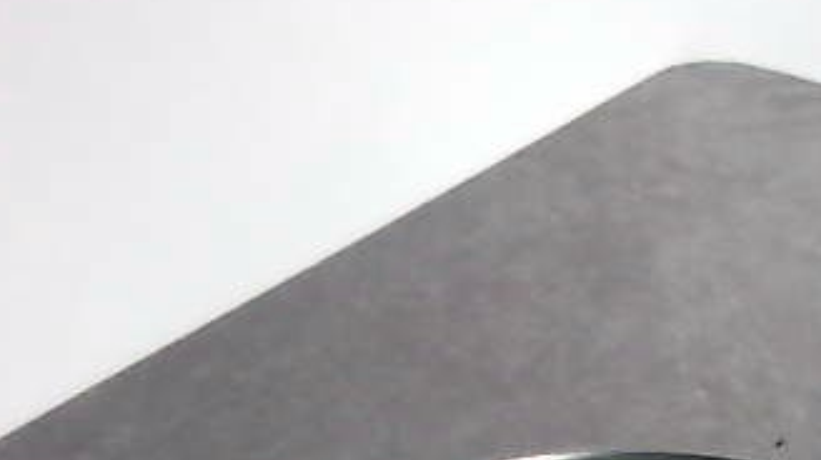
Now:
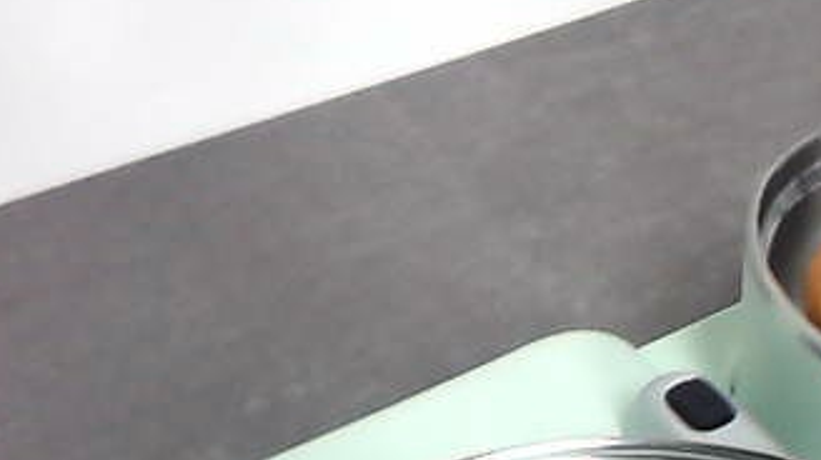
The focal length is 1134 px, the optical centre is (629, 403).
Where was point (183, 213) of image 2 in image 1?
out of view
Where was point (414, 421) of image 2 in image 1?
out of view
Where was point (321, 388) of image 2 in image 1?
out of view
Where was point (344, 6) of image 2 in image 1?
out of view
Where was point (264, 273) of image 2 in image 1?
out of view
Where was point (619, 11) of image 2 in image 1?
[89, 399]
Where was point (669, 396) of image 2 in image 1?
out of view
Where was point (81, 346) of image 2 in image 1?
out of view
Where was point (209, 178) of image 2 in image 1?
out of view
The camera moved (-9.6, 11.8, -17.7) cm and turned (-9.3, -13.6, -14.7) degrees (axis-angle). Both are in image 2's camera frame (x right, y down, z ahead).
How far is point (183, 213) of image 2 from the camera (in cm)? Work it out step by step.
In image 1: out of view, so can't triangulate
Estimated depth ≈ 60.2 cm
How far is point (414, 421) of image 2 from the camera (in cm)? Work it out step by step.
In image 1: out of view, so can't triangulate
Estimated depth ≈ 39.3 cm
